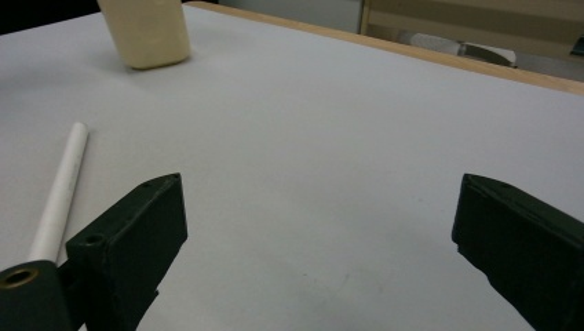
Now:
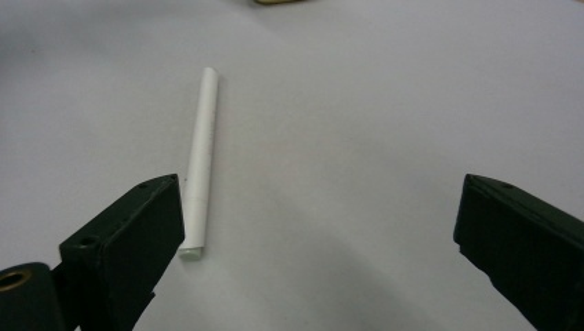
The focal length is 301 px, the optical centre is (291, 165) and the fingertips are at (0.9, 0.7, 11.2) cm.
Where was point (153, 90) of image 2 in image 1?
[22, 148]
